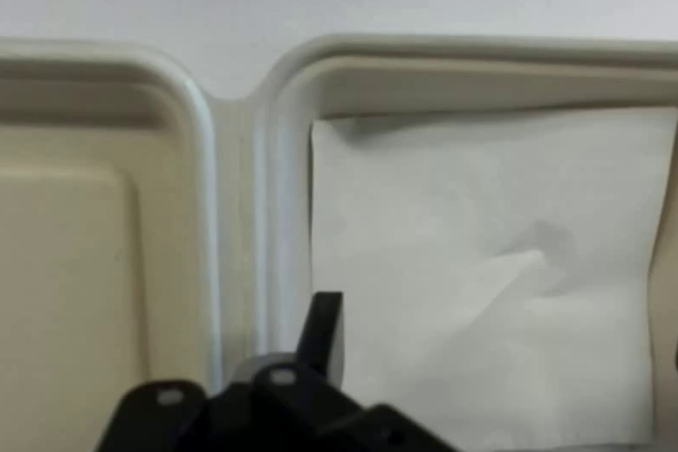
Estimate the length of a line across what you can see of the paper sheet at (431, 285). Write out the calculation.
True size ≈ 11.3 cm
Edges: (316, 289), (646, 279)
Size in the image = sqrt((646 - 316)^2 + (289 - 279)^2) = 330 px
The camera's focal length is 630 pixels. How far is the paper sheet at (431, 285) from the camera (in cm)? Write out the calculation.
Depth = focal length * true size / size in the image = 630 * 11.3 / 330 = 21.6 cm
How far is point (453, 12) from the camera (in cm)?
20.4
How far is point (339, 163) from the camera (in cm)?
19.4
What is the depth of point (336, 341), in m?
0.14
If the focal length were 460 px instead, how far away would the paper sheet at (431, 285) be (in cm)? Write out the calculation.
Depth = focal length * true size / size in the image = 460 * 11.3 / 330 = 15.8 cm
